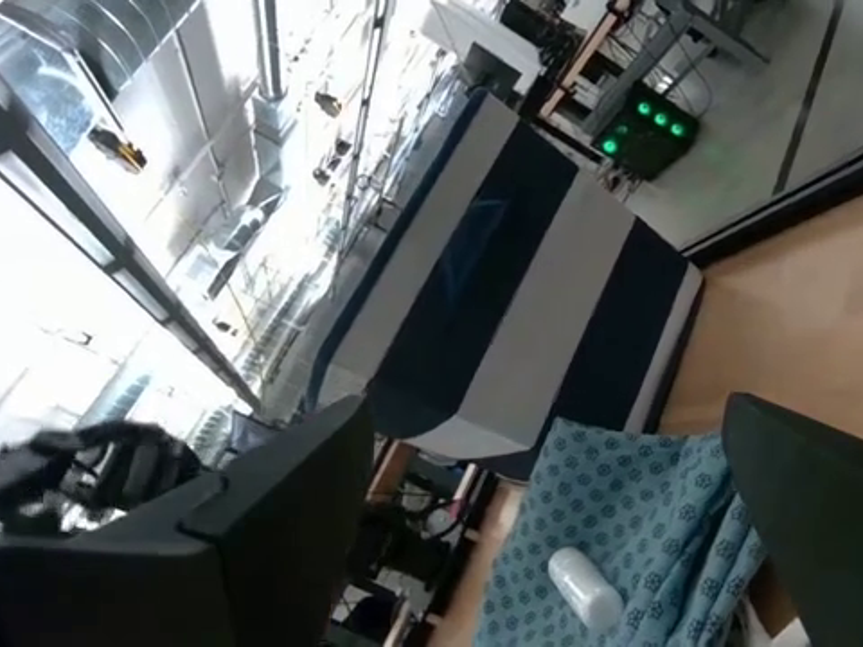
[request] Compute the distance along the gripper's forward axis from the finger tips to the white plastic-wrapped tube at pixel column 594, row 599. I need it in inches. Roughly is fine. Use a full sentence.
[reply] The approach-axis offset between the TCP and the white plastic-wrapped tube at pixel column 594, row 599 is 6 inches.
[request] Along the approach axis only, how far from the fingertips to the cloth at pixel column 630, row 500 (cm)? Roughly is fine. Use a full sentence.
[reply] In the gripper's forward direction, the gap from the tips to the cloth at pixel column 630, row 500 measures 23 centimeters.
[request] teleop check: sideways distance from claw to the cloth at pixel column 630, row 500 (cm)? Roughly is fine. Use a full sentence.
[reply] Taken left-right from the claw, the cloth at pixel column 630, row 500 is located 8 centimeters right.
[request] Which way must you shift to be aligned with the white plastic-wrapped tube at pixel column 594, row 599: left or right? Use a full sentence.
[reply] The white plastic-wrapped tube at pixel column 594, row 599 lies to the gripper's right.
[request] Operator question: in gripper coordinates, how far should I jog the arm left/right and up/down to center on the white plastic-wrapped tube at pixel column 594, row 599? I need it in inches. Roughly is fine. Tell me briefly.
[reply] Move the gripper 2 inches right and 8 inches down.
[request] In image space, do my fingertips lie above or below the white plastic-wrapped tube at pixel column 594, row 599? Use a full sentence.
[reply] In the 2D image, the fingertips are above the white plastic-wrapped tube at pixel column 594, row 599.
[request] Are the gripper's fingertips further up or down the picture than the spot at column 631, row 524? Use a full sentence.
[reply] In the picture, the gripper's fingertips appear further up.
